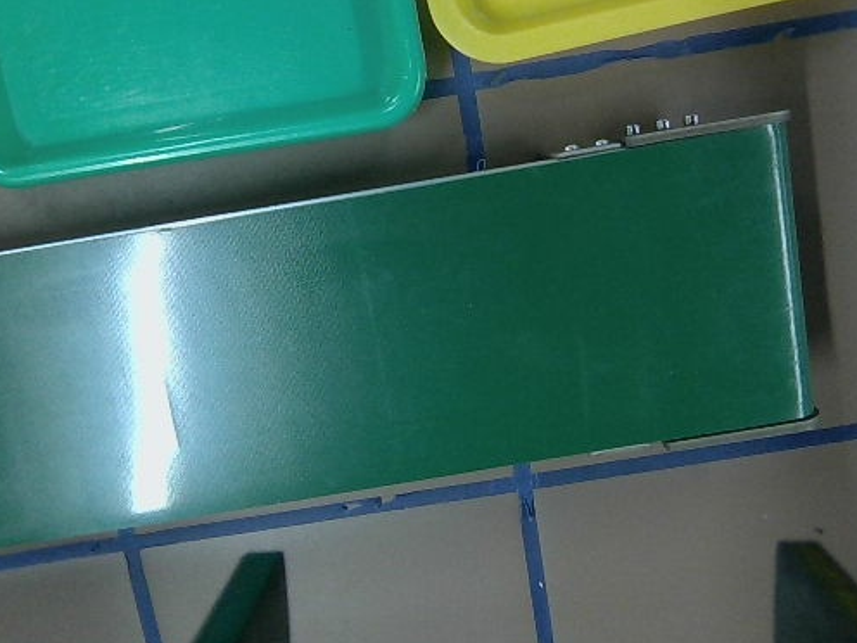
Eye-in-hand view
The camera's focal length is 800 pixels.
[request] What's the left-right and up-down distance between where the gripper is pointing and the green tray seen at (130, 14)? Reply in plain English.
[reply] You'd go 195 millimetres left and 167 millimetres up.
[request] Advance the TCP 500 millimetres along its approach direction: would it remain short of the green tray seen at (130, 14)? (yes/no)
[reply] no
